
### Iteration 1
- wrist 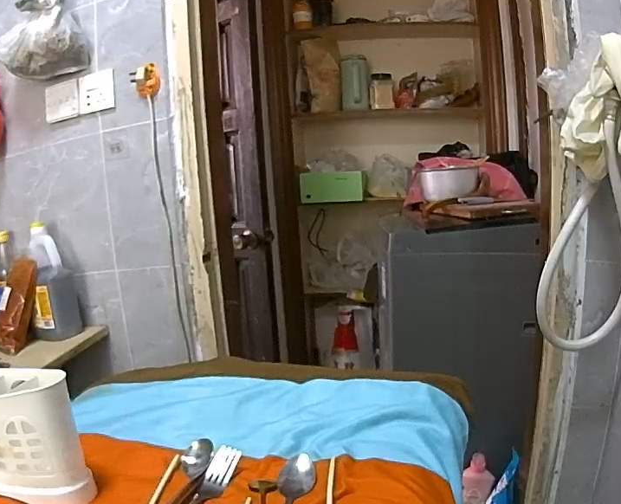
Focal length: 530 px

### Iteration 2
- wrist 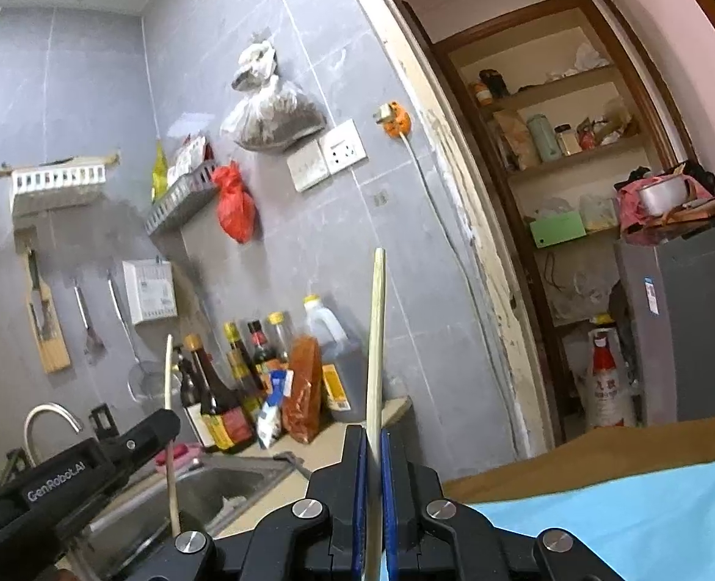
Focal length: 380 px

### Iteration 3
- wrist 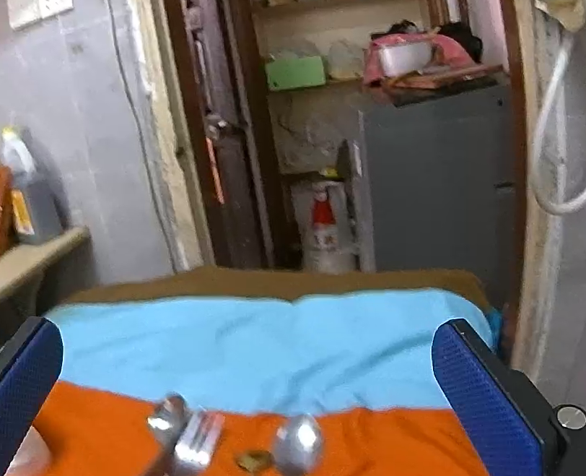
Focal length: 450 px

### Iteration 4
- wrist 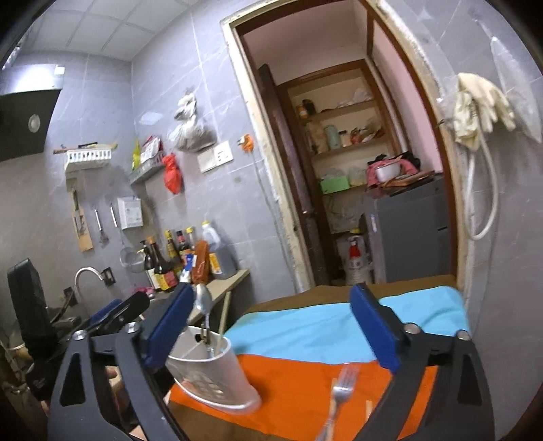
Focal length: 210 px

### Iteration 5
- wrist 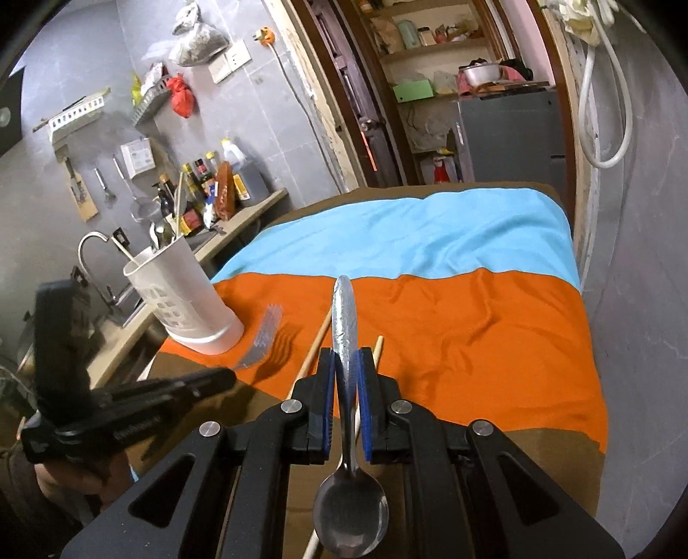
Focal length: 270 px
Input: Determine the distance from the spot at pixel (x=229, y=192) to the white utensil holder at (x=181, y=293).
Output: About 0.66 m.
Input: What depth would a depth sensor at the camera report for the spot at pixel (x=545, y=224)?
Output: About 0.23 m.
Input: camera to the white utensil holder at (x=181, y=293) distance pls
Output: About 0.23 m.
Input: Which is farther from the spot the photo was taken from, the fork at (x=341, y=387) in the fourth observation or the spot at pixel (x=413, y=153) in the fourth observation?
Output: The spot at pixel (x=413, y=153) in the fourth observation.
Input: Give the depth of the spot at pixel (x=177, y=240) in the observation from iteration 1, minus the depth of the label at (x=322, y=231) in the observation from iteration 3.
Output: -0.73 m.
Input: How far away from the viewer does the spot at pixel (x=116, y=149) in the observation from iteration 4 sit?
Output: About 0.88 m.
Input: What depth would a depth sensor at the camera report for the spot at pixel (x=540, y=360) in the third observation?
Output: About 0.88 m.
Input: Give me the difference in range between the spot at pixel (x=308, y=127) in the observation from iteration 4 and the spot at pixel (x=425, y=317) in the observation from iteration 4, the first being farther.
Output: About 1.59 m.
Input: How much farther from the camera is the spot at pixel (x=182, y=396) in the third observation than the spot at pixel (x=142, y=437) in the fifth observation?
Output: 0.29 m.
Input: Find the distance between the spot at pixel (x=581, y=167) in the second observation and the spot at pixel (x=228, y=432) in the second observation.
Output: About 1.86 m.
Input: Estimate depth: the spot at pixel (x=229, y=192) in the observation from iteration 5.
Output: About 0.77 m.
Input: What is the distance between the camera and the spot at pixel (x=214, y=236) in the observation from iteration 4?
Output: About 0.85 m.
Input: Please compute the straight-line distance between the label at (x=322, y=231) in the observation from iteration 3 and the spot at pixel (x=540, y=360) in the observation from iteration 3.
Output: About 1.06 m.
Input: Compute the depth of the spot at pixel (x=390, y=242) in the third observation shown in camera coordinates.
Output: About 1.20 m.
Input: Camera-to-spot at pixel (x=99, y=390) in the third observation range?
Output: About 0.38 m.
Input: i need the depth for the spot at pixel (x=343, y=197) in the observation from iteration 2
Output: About 0.72 m.
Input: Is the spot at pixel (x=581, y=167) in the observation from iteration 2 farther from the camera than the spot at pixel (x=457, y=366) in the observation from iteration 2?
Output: Yes.
